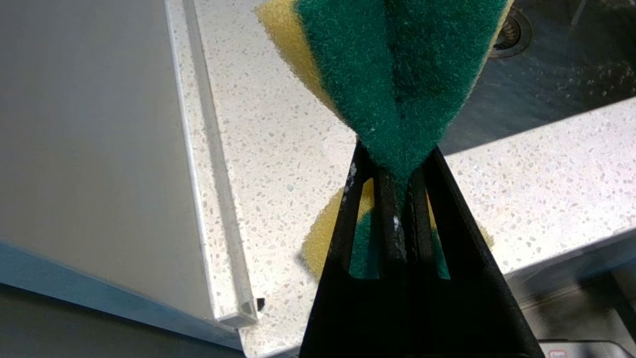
| the speckled counter located at [598, 151] distance from the surface at [157, 229] | 320 mm |
| the surface at [514, 36] z distance from camera | 669 mm |
| farther one between the speckled counter located at [598, 151] and the surface at [222, 61] | The surface at [222, 61] |
| the surface at [157, 229] camera range | 225 mm |
| the surface at [599, 344] depth (from camera) | 803 mm |
| distance camera to the surface at [520, 237] | 304 mm |
